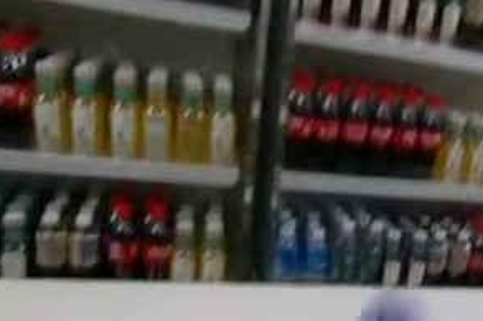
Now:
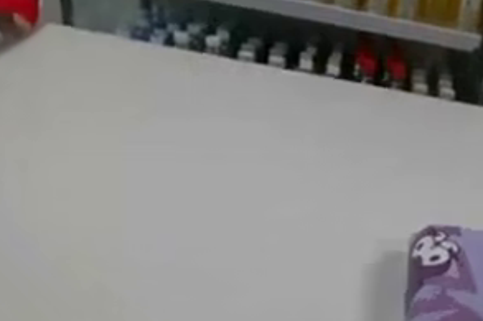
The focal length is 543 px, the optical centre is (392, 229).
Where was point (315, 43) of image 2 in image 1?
[68, 190]
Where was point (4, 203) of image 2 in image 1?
out of view
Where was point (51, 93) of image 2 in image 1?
out of view
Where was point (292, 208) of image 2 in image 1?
out of view
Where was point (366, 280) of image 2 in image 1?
out of view
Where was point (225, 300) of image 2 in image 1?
out of view
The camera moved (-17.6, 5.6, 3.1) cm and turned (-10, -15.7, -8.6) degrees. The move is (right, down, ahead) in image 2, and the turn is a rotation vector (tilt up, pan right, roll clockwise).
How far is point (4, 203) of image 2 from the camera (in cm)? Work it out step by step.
Same point in image 1: out of view, so can't triangulate
Depth by eye: about 27.5 cm
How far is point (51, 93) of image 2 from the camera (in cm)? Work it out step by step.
Same point in image 1: out of view, so can't triangulate
Depth by eye: about 39.2 cm
